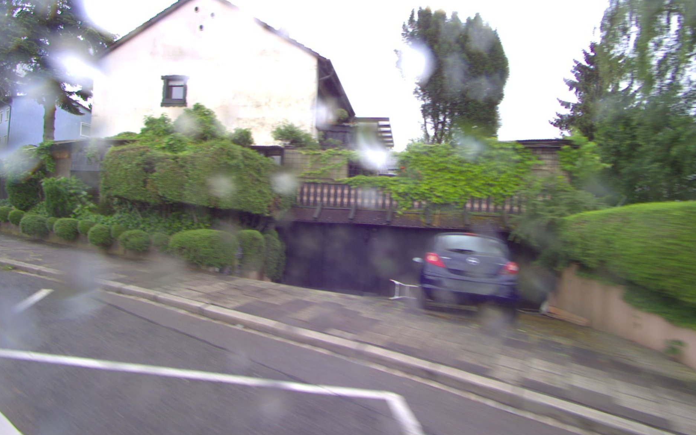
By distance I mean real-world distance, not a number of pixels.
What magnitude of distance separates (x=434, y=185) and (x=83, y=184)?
9.89 metres

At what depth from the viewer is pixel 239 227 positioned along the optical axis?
1023 cm

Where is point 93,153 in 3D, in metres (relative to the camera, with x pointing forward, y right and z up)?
(9.95, -6.84, 1.66)

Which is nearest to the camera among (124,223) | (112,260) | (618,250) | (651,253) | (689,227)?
(689,227)

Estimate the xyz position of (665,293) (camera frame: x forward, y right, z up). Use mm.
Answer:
(4859, 4203, -966)

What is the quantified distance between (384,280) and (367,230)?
1545mm

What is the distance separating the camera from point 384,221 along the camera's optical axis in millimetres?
10557

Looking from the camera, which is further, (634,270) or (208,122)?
(208,122)

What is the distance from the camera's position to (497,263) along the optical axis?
6.02 metres

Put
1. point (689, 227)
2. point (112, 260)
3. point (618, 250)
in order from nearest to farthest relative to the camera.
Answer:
1. point (689, 227)
2. point (618, 250)
3. point (112, 260)

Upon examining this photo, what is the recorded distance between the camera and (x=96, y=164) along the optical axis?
10.2 metres

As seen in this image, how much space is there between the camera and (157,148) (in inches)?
350

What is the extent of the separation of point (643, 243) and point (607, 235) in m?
1.17

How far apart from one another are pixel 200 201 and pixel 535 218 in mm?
7838

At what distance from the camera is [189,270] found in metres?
7.78

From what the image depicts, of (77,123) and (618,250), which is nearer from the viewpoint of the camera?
(618,250)

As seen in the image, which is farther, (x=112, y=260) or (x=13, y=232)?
(x=13, y=232)

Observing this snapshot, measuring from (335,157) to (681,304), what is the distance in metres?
8.61

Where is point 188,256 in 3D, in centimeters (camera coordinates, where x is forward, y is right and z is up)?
(786, -342, -80)

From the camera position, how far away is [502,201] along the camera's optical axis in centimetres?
1051

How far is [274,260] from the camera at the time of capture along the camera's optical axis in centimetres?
1052

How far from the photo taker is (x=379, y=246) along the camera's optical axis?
439 inches

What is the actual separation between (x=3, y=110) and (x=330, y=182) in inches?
1805
